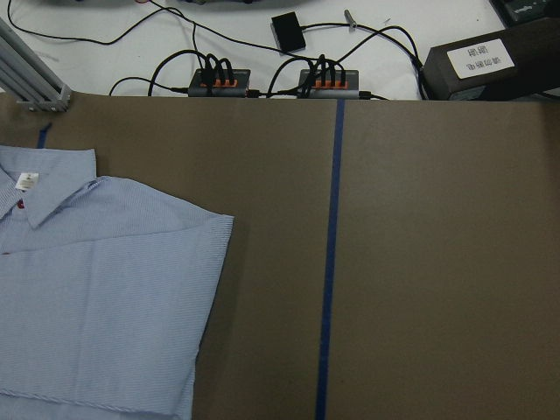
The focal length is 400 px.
What does the small white label at 486,57 measure lengthwise? Report lengths in metres. Answer in a sentence.
The true length of the small white label at 486,57, not its pixel size, is 0.08 m.
At what distance from the camera does the small white label at 486,57 appear? Report lengths in metres. Answer in a sentence.
The depth of the small white label at 486,57 is 0.57 m.
